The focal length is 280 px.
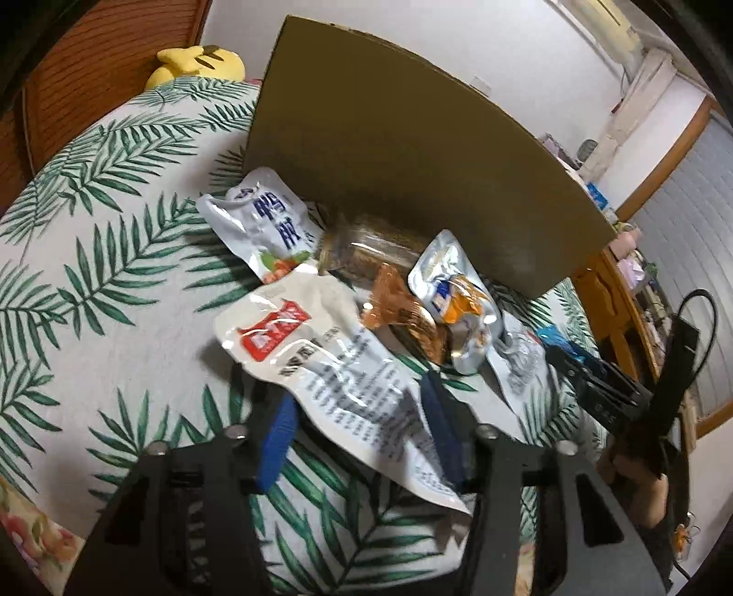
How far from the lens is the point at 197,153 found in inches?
6.85

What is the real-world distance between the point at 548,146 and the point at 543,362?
2121 millimetres

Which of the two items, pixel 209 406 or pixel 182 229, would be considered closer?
pixel 209 406

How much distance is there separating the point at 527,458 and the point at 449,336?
0.104m

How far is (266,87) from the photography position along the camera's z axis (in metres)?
0.124

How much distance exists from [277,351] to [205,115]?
269 millimetres

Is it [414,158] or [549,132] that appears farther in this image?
[549,132]

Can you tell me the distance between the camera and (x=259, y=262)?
0.136 meters

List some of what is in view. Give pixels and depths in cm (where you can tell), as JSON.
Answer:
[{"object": "clear pack", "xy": [371, 248]}, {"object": "yellow plush", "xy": [197, 64]}, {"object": "orange-brown pack", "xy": [403, 317], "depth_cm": 15.3}, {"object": "white-blue pouch", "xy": [270, 225], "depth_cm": 14.2}, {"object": "red label", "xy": [274, 331], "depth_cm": 10.9}, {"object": "leaf-print bedspread", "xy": [115, 275]}]

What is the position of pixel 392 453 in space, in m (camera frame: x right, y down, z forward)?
(0.012, 0.063, 0.108)

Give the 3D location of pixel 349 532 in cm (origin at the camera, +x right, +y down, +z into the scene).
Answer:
(-0.6, 10.0, 9.4)

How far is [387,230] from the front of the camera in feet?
0.595

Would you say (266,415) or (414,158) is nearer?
(266,415)

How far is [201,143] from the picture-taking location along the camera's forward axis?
0.182 m

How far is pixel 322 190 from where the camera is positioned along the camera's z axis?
0.188 m

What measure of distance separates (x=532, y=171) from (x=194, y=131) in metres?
0.280

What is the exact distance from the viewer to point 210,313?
12.3cm

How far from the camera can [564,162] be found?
137.7cm
